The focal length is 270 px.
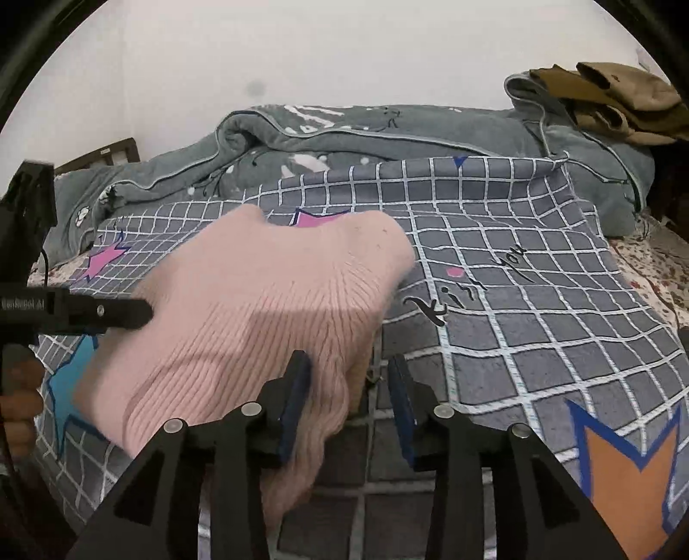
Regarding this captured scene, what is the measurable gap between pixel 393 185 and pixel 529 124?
0.326 meters

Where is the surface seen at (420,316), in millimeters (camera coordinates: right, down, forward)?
(48, 15, 176)

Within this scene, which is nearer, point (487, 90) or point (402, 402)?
point (402, 402)

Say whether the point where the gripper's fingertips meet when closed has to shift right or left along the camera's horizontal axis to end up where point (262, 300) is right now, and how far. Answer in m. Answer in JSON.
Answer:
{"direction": "left", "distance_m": 0.051}

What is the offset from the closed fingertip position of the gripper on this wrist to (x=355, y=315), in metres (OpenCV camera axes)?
(0.002, -0.026, 0.004)

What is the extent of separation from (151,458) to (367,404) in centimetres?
10.2

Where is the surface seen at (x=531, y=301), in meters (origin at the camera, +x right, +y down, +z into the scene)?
(0.150, 0.006, 0.183)

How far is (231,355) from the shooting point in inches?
4.73

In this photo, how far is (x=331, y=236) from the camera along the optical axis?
193mm

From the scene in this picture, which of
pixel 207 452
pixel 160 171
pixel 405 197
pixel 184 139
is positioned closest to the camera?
pixel 207 452

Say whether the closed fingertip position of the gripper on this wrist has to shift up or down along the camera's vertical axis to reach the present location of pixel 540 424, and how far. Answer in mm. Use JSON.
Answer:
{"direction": "down", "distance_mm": 28}

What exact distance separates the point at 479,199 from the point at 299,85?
0.684 m

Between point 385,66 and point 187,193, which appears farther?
point 385,66

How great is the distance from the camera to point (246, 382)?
110mm

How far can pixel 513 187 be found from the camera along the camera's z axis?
0.336m

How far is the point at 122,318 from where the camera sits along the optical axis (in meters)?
0.118

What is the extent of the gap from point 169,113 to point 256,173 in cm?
82.7

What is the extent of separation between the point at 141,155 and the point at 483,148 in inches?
54.57

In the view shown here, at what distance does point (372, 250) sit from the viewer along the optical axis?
0.167m

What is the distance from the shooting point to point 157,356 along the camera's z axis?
11.3cm

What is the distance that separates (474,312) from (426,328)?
0.141 ft

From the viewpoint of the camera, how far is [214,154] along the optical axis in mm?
465

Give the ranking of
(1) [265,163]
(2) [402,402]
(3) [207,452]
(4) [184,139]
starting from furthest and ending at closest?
(4) [184,139] → (1) [265,163] → (2) [402,402] → (3) [207,452]

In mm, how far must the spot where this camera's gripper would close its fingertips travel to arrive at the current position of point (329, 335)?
20

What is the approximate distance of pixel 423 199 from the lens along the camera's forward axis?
0.387 m

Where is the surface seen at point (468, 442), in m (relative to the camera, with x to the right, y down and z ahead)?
(0.034, 0.042, 0.061)

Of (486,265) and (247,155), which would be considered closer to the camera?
(486,265)
